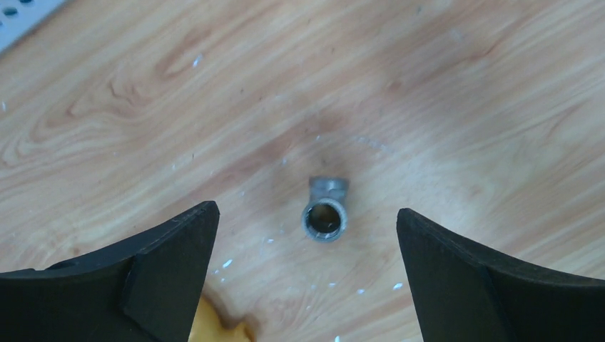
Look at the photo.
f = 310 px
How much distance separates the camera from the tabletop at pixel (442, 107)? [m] Close to 0.209 m.
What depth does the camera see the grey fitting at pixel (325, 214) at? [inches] About 7.4 in.
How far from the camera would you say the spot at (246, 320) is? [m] Close to 0.232 m.
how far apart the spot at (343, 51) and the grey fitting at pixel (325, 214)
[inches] 4.5 in or so.
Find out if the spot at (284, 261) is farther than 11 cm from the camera yes
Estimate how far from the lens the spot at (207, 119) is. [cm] 22.7 cm, roughly.
